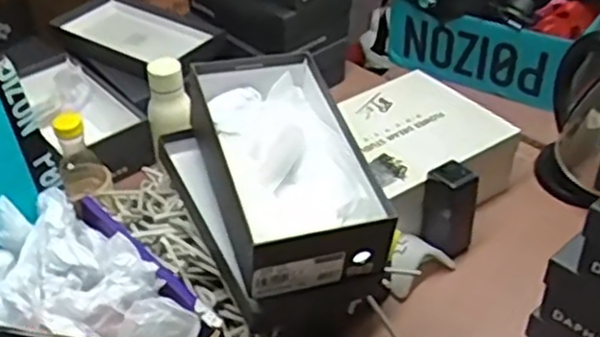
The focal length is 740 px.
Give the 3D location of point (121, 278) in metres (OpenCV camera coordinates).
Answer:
(-0.198, 0.123, 0.818)

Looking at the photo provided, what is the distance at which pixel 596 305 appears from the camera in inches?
30.44

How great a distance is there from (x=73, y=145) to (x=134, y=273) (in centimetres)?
29.7

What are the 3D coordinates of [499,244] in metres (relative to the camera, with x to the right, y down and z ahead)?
(0.292, 0.111, 1.099)

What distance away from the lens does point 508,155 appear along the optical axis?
113.4cm

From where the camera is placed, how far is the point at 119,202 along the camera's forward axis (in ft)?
3.34

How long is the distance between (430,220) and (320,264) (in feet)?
1.02

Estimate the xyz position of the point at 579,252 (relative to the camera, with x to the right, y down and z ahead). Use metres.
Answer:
(0.282, 0.085, 0.759)

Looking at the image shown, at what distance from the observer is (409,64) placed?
1.45m

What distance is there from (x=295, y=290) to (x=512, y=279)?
411mm

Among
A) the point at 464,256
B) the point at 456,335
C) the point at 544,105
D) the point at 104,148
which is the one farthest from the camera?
the point at 544,105

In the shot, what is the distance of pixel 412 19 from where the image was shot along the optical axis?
138.7 centimetres

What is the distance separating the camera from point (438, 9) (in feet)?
4.55

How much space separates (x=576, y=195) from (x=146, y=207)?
2.087 feet

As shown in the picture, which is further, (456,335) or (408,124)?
(408,124)

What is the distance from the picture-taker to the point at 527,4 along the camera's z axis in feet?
4.36

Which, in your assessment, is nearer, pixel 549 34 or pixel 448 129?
pixel 448 129

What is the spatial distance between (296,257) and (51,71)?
77.7 centimetres

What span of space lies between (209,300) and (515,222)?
495mm

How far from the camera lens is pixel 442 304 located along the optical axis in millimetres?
998

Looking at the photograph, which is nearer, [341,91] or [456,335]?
[456,335]

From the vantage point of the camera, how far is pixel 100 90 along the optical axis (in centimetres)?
128.0

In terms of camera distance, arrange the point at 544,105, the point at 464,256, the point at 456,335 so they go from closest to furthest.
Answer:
the point at 456,335 < the point at 464,256 < the point at 544,105
